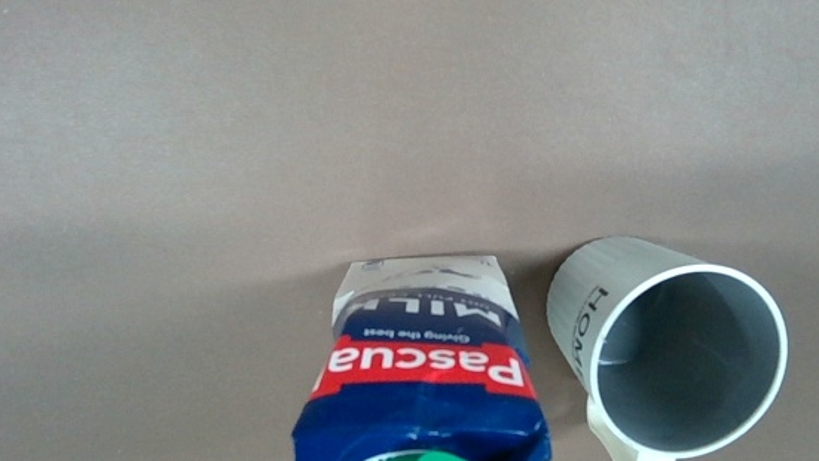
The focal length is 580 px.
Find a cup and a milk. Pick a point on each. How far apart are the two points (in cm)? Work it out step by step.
Cup: pixel (674, 360), depth: about 30.3 cm
Milk: pixel (421, 390), depth: about 12.3 cm
Offset across the image: about 11.9 cm
Depth offset = 30.3 - 12.3 = 18.0 cm
Distance = sqrt(offset across the image^2 + depth offset^2) = sqrt(11.9^2 + 18.0^2) = 21.6 cm
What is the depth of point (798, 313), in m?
0.33
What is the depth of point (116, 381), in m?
0.31
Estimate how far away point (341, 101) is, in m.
0.29
